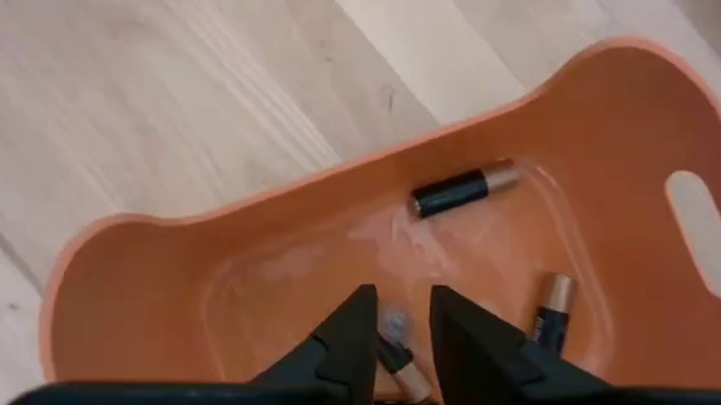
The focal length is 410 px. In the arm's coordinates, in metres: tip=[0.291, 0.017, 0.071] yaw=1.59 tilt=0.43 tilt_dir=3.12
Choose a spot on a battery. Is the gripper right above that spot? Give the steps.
Battery: at (398, 359)
Going straight down, the gripper lands at: (387, 281)
Gap right in the image ≈ 0.003 m
Gap up in the image ≈ -0.033 m
Image right, in the arm's axes = (cos(yaw), sin(yaw)) = (cos(1.59), sin(1.59)) = (-0.019, 1.000)
Image up, in the arm's axes = (-sin(yaw), cos(yaw)) = (-1.000, -0.019)
Move = gap right × image right + gap up × image up = 0.003 × (-0.019, 1.000) + (-0.033) × (-1.000, -0.019) = (0.033, 0.004) m
Goal = tip + move = (0.291, 0.017) + (0.033, 0.004) = (0.324, 0.021) m
Distance to move = √(0.033² + 0.004²) = 0.033 m
Lined up (within 0.02 m)? 0.033 ≥ 0.02, so no
